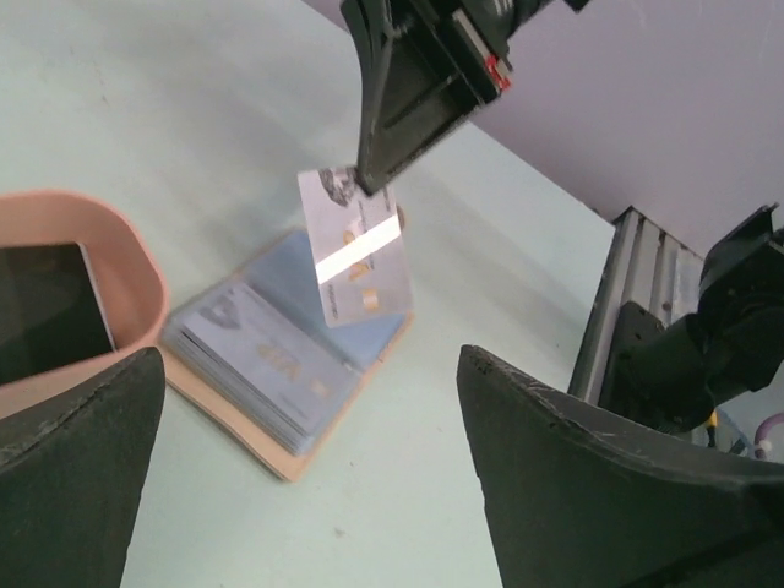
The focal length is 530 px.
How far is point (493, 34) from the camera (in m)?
0.281
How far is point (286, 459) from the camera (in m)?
0.257
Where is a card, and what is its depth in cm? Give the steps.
Location: (350, 219)
Edge pixels: (342, 167), (371, 317)
Size in pixels = √((371 − 342)² + (317 − 167)²) = 153 px
Real size ≈ 8.5 cm
Distance from the camera = focal length × real size ÷ size in pixels = 530 × 8.5 ÷ 153 = 29.4 cm
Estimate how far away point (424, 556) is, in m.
0.260
